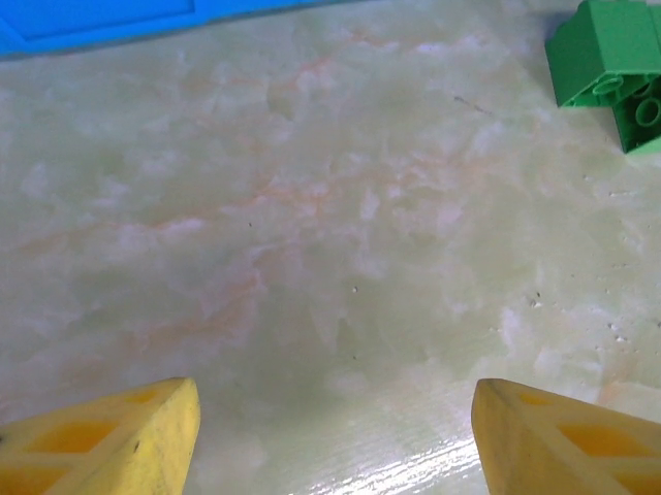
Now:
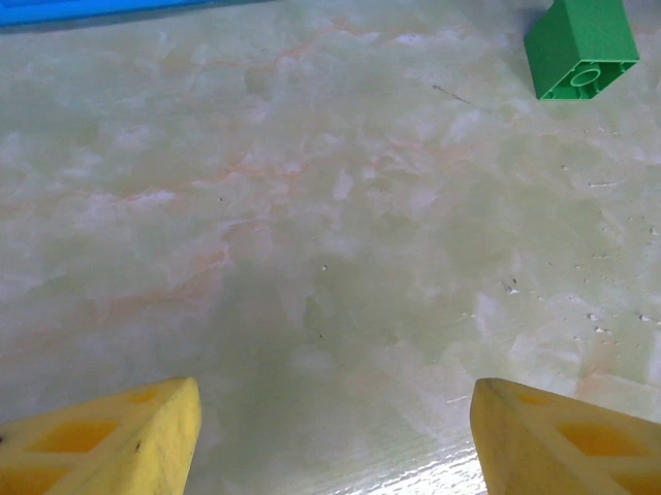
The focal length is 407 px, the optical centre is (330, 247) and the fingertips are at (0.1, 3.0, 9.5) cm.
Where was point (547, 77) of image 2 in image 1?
[568, 85]
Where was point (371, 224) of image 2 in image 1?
[398, 243]
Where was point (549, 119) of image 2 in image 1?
[570, 127]
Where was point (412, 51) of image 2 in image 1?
[433, 60]
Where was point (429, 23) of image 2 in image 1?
[448, 30]
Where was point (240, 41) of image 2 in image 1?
[259, 57]
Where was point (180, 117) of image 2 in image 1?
[204, 140]
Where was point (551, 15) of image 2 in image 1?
[575, 23]
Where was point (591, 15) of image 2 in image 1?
[617, 24]
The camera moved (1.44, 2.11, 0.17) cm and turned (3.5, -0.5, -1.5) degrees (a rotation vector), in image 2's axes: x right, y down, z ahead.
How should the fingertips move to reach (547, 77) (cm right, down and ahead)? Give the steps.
Match in image 1: (568, 85)
Lens distortion: small
Without the rotation = (568, 85) rotated by (-3.5, 0.5, 1.5) degrees = (571, 119)
Shift in y = 119 - 77 = 42 px
Pixels from centre = 119 - 247 = -128 px
Depth = (focal length * move down - pixels from centre * move ahead) / shift = (407 * 2.11 - (-128) * 0.17) / 42 = (858.77 - (-21.76)) / 42 = 880.53 / 42 = 21.0 cm
Right of the camera ≈ 11.3 cm
Down from the camera ≈ -8.9 cm
From the fingertips = (right, down, depth) - fingertips = (11.3, -8.9, 21.0) - (0.1, 3.0, 9.5) = (11.2, -11.9, 11.5) cm
Between the fingers? no
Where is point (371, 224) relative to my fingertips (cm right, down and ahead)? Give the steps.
Match in image 1: (398, 243)
Lens distortion: small
Without the rotation = (398, 243) rotated by (-3.5, 0.5, 1.5) degrees = (402, 270)
Shift in y = 270 - 224 = 46 px
Pixels from centre = 270 - 247 = 23 px
Depth = (focal length * move down - pixels from centre * move ahead) / shift = (407 * 2.11 - 23 * 0.17) / 46 = (858.77 - 3.91) / 46 = 854.86 / 46 = 18.6 cm
Right of the camera = (x - centre x) * depth / focal length = (371 - 330) * 18.6 / 407 = 1.9 cm
Down from the camera = (y - centre y) * depth / focal length = (224 - 247) * 18.6 / 407 = -1.1 cm
From the fingertips = (right, down, depth) - fingertips = (1.9, -1.1, 18.6) - (0.1, 3.0, 9.5) = (1.8, -4.1, 9.1) cm
Between the fingers? no
